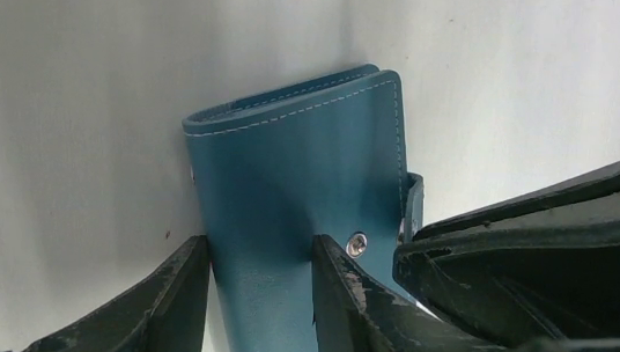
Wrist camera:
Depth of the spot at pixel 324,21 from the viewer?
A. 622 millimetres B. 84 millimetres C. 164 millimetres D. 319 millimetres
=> C
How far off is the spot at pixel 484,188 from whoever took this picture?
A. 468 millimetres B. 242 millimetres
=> B
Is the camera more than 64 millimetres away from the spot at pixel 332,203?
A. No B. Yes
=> B
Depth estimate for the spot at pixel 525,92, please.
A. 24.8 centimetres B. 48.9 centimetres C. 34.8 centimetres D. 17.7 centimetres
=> A
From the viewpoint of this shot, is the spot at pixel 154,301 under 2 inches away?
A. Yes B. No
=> B
